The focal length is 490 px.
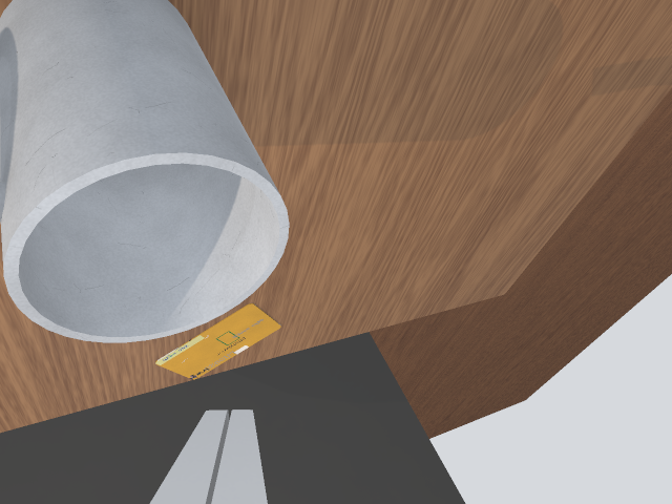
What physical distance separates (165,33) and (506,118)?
23.5cm

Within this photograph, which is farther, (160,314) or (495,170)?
(495,170)

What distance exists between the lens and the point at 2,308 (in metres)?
0.252

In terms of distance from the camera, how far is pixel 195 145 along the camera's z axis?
113 mm

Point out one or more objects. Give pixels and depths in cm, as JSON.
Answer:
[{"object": "card", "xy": [219, 342], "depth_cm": 37.2}, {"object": "mug", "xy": [84, 129], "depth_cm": 10.9}]

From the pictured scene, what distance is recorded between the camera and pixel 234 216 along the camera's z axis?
0.172m

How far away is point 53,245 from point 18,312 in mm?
140

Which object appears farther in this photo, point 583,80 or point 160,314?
point 583,80

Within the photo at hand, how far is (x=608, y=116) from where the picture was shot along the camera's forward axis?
0.372 m

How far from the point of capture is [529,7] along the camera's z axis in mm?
259

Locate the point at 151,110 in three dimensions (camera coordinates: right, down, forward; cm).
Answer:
(-4.4, -3.4, 11.6)

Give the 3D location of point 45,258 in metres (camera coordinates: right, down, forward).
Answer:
(-0.088, 0.002, 0.144)

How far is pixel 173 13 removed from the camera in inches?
6.72

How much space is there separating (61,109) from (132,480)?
0.625m

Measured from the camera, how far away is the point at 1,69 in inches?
5.59

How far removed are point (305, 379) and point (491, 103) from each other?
569 millimetres

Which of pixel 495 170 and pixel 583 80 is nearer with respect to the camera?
pixel 583 80

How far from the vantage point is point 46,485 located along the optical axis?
0.585 meters
